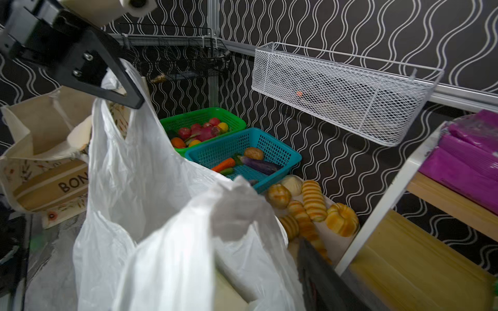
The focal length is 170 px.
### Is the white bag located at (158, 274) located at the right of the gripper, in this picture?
No.

